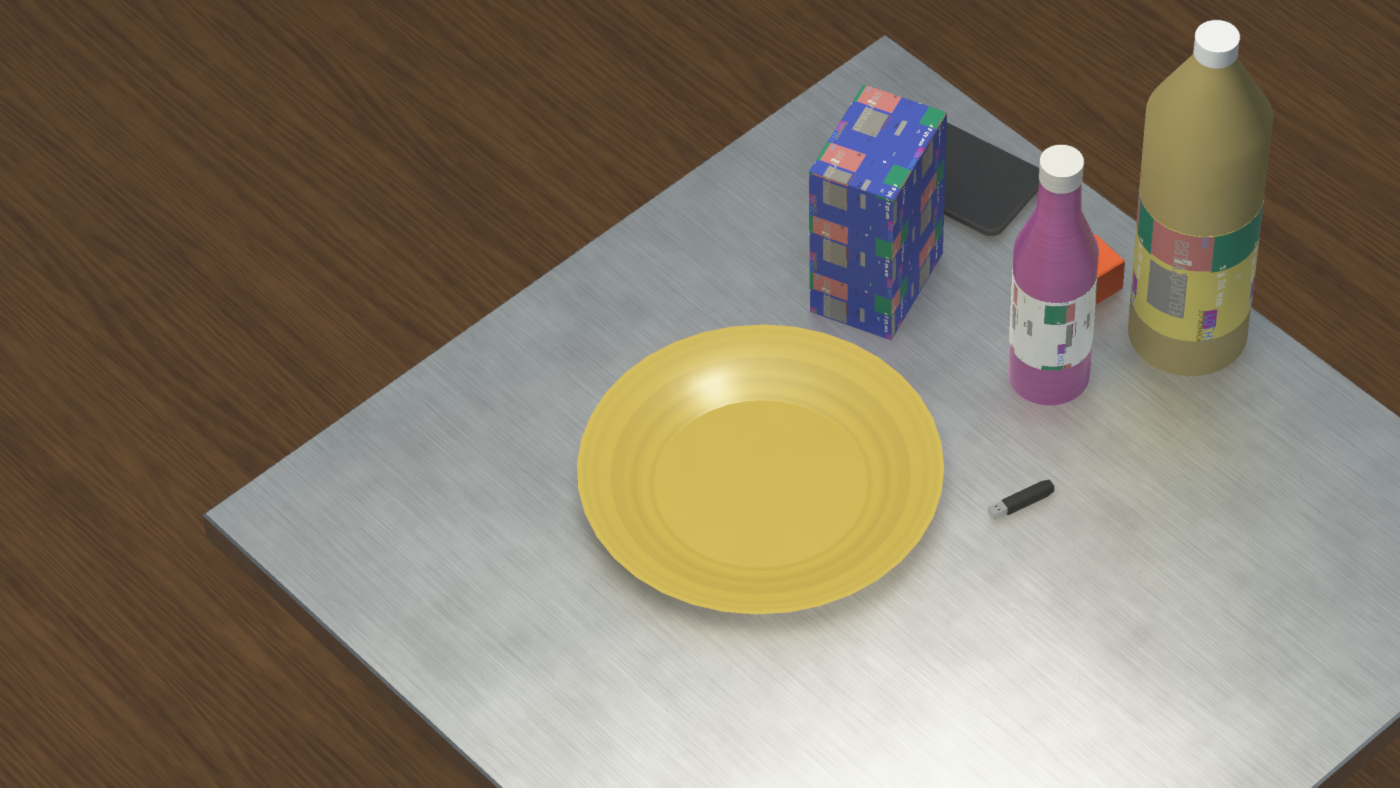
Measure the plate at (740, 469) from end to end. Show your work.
Physical size ≈ 26.1 cm
Edge pixels: (577, 469), (943, 469)
Size in pixels = 943 - 577 = 366 px
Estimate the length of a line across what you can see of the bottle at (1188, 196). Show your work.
Physical size ≈ 8.6 cm
Edge pixels: (1139, 191), (1262, 204)
Size in pixels = √((1262 - 1139)² + (204 - 191)²) = 124 px
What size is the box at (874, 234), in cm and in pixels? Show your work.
Physical size ≈ 18.4 cm
Edge pixels: (872, 333), (879, 90)
Size in pixels = √((879 - 872)² + (333 - 90)²) = 243 px
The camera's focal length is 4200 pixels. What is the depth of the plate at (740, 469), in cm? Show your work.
Depth = focal length × physical size / size in pixels = 4200 × 26.1 / 366 = 299.5 cm
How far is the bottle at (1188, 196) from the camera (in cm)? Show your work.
Depth = focal length × physical size / size in pixels = 4200 × 8.6 / 124 = 291.3 cm
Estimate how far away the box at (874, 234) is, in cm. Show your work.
Depth = focal length × physical size / size in pixels = 4200 × 18.4 / 243 = 318.0 cm
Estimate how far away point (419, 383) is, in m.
3.074
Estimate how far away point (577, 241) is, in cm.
439.0
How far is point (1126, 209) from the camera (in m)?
4.399
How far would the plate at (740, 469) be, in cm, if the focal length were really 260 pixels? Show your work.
Depth = focal length × physical size / size in pixels = 260 × 26.1 / 366 = 18.5 cm
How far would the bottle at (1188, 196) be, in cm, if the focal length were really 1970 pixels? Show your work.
Depth = focal length × physical size / size in pixels = 1970 × 8.6 / 124 = 136.6 cm
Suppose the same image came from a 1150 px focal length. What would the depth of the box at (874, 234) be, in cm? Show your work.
Depth = focal length × physical size / size in pixels = 1150 × 18.4 / 243 = 87.1 cm
